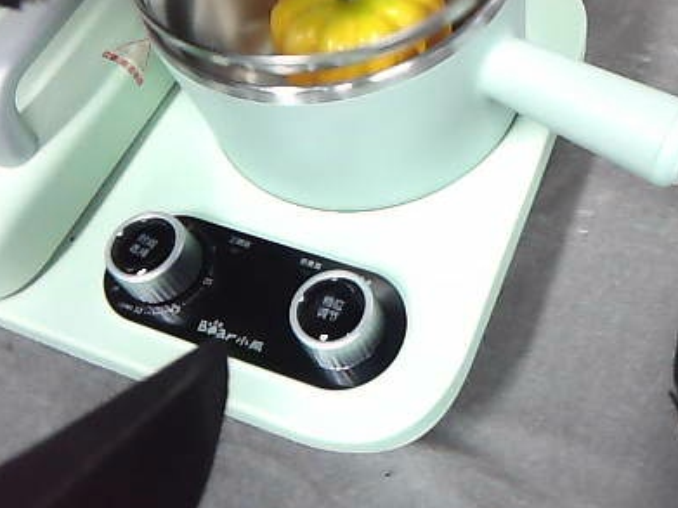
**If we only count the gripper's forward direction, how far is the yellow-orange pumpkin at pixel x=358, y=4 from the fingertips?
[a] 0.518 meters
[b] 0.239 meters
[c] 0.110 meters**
[b] 0.239 meters

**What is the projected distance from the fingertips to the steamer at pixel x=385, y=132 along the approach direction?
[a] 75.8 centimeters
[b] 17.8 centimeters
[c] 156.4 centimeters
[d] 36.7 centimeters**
[b] 17.8 centimeters

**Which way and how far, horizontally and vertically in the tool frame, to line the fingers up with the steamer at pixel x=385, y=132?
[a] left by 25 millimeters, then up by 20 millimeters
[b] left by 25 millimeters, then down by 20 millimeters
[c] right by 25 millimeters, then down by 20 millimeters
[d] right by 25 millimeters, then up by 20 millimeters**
[b] left by 25 millimeters, then down by 20 millimeters

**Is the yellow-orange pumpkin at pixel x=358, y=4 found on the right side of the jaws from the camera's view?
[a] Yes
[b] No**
[b] No

